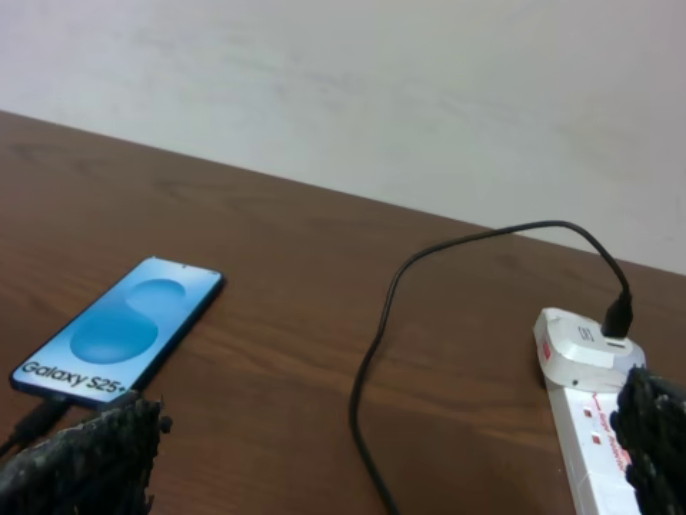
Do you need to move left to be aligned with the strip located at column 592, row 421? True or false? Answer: false
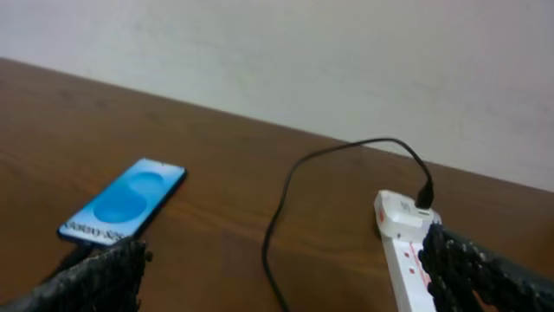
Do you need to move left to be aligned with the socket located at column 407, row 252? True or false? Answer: false
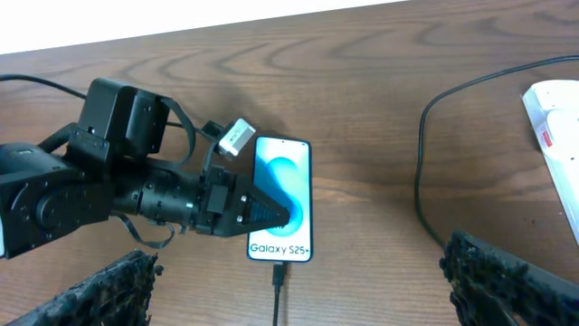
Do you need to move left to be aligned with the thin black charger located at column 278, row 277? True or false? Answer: true
